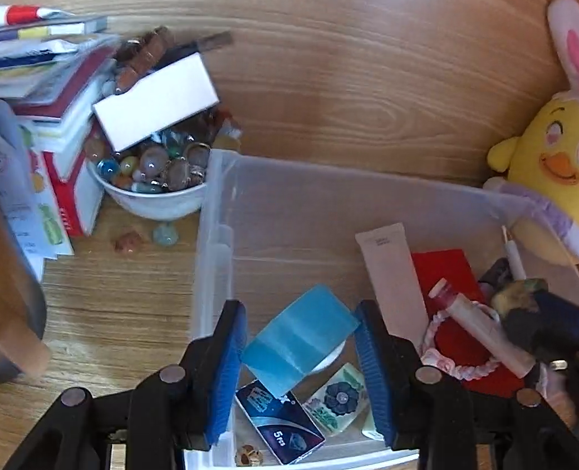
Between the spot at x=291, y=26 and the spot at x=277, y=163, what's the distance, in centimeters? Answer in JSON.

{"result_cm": 12.2}

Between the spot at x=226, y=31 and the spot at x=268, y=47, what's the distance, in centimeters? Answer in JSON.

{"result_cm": 3.6}

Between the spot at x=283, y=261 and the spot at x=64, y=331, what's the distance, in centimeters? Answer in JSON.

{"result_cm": 15.7}

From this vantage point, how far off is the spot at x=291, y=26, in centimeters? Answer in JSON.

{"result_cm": 22.6}

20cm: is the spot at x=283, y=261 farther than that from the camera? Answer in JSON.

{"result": true}

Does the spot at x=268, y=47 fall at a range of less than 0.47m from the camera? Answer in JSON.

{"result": true}

